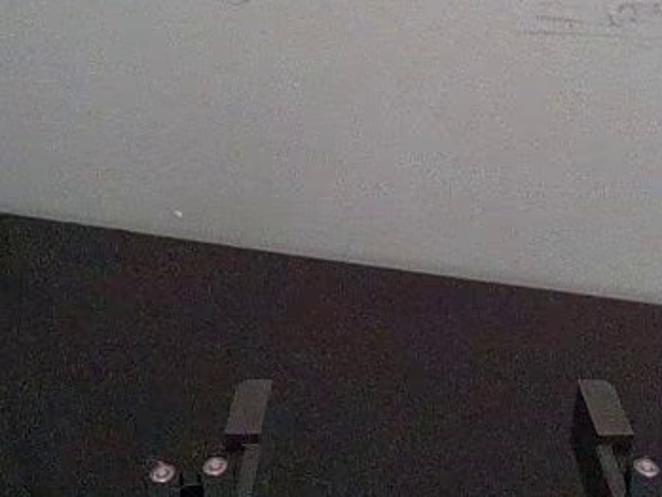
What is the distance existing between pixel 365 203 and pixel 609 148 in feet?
0.427

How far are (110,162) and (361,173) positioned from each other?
0.469ft

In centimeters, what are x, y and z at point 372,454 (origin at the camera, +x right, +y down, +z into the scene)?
(1.8, 8.3, 31.5)

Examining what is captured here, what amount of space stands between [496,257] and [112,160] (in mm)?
219

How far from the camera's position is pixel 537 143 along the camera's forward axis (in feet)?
1.176

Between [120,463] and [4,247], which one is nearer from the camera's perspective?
[120,463]

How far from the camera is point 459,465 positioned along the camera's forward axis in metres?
0.310

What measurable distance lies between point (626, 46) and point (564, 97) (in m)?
0.037

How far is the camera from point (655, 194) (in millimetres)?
360

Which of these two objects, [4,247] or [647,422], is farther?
[4,247]

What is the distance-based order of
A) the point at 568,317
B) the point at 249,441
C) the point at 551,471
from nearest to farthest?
the point at 249,441, the point at 551,471, the point at 568,317

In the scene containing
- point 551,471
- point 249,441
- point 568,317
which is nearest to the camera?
point 249,441

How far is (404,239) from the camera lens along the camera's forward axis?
1.347 feet

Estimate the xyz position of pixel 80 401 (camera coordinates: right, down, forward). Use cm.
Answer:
(-10.7, 6.5, 33.8)

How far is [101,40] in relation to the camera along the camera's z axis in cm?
38.3

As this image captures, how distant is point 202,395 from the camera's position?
34.0 centimetres

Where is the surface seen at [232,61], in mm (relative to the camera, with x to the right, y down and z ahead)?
(-49, -94, 372)

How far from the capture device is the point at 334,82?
0.366m

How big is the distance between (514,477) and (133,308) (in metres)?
0.199

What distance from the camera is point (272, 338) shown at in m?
0.368

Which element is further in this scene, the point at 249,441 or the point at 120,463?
the point at 120,463

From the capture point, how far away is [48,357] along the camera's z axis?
359mm

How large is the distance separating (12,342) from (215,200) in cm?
12.4
